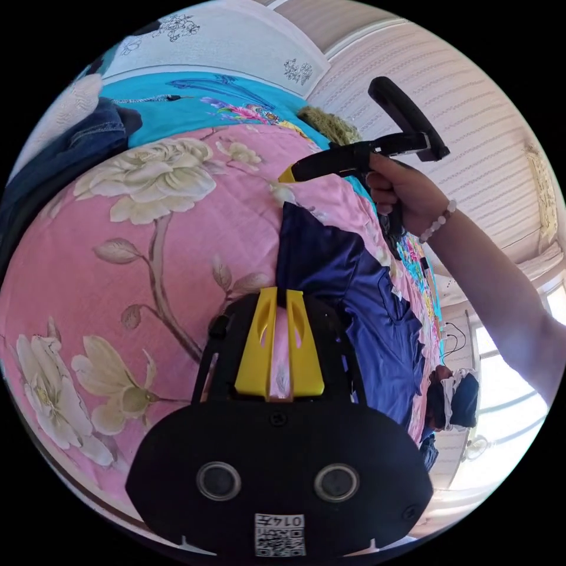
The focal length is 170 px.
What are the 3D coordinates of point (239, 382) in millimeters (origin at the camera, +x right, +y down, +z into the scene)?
(-20, 39, 62)

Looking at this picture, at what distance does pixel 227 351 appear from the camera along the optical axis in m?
0.074

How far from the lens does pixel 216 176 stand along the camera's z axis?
7.03 inches

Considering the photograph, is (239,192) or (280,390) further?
(239,192)

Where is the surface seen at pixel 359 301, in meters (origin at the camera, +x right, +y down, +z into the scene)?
(0.127, 0.023, 0.271)

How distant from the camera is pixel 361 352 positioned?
24.4cm

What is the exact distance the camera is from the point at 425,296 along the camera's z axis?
81.1 centimetres

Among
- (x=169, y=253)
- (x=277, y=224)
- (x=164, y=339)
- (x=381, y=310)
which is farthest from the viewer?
(x=381, y=310)

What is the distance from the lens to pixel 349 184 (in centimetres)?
46.2

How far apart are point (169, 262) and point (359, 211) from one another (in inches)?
17.83

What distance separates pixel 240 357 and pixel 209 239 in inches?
4.92

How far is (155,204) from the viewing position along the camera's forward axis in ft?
0.392

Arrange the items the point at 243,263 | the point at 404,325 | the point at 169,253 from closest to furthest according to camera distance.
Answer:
the point at 169,253, the point at 243,263, the point at 404,325

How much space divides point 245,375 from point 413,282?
33.36 inches

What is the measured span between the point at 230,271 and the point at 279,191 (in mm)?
166

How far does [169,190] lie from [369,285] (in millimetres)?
362

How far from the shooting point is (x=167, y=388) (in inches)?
3.51

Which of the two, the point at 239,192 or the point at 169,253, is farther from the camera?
the point at 239,192

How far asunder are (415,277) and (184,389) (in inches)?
39.94

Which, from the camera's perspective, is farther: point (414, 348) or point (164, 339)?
point (414, 348)

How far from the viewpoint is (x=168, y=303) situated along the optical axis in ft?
0.359

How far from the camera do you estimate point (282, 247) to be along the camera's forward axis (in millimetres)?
202

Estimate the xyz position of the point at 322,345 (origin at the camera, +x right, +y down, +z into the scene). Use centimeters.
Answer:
(1.8, 2.8, 7.8)
